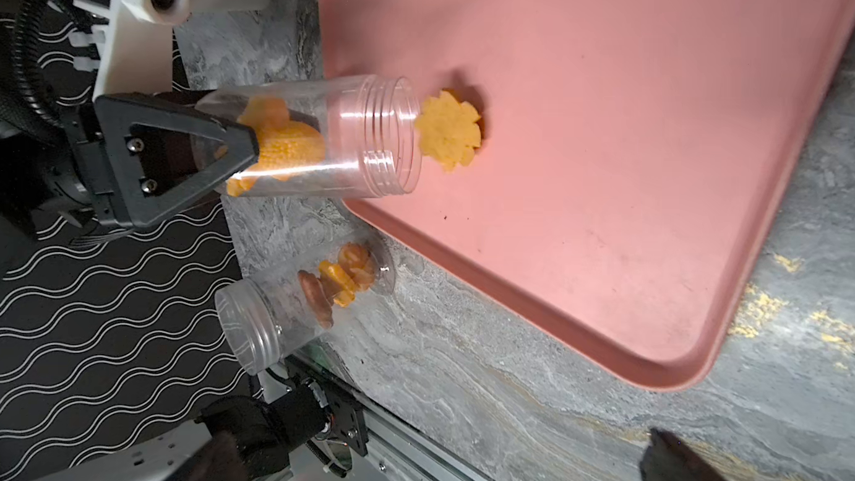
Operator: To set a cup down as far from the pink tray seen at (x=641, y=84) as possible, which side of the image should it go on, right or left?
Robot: Left
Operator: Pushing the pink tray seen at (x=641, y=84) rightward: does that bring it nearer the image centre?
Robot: No
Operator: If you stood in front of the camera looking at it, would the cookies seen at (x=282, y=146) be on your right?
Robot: Yes
